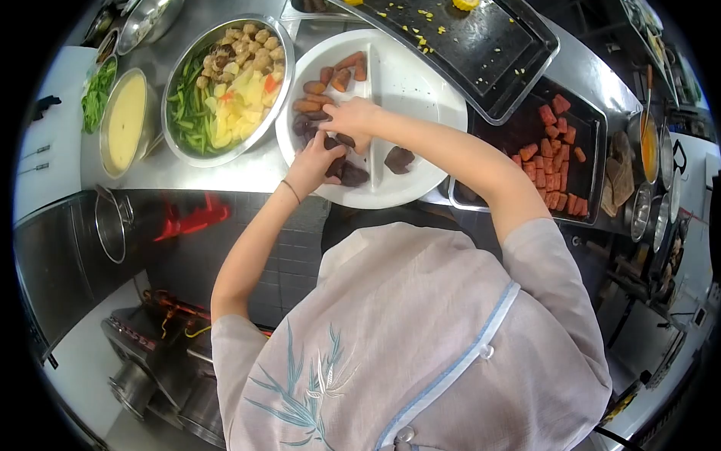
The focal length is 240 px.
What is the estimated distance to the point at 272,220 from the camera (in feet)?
1.13

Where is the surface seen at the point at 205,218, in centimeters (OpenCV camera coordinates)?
(-97.4, -4.3, 124.0)

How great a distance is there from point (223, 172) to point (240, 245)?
284mm

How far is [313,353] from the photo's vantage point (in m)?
0.19

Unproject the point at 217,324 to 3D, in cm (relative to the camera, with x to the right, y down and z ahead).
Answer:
(-19.8, 13.5, 25.8)

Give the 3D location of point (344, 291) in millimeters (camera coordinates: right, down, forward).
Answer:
(-19, 73, 256)

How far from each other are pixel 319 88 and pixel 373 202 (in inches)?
10.40

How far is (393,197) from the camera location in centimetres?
46.2

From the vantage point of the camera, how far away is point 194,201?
1166mm

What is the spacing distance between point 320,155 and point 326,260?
0.17 metres

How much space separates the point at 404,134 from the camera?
0.32m

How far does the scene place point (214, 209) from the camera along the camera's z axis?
4.173 feet

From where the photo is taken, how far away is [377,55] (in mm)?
414

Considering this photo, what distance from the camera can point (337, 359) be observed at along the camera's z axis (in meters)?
0.18

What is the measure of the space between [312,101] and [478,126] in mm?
373

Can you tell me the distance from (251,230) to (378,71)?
1.339 feet

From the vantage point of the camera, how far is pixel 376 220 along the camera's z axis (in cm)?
43.3
